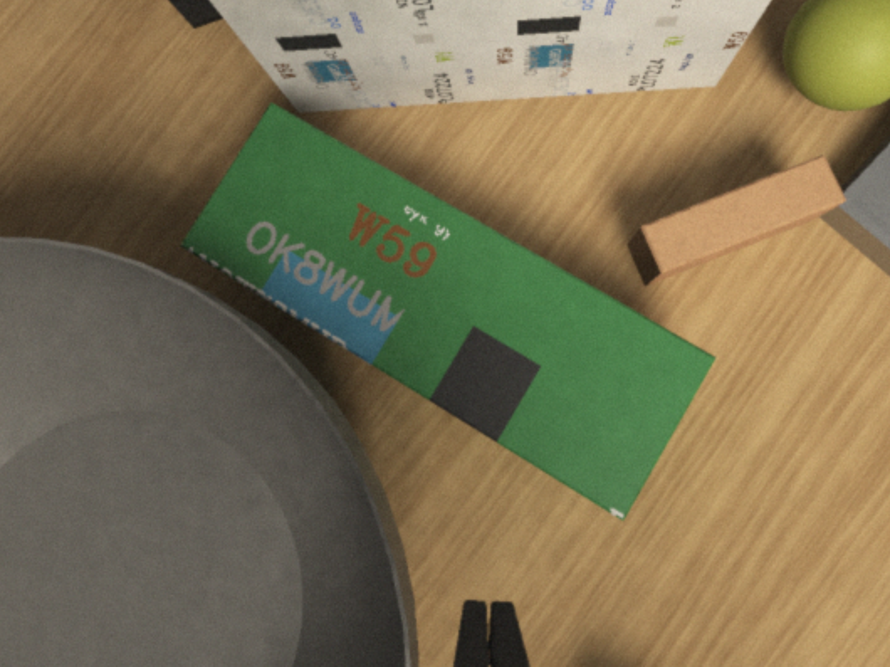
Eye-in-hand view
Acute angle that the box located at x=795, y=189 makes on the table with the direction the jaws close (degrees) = 23
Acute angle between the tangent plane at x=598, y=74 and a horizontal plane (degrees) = 90
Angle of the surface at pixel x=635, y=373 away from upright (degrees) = 90
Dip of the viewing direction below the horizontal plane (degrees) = 84
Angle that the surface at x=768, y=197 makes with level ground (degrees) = 0
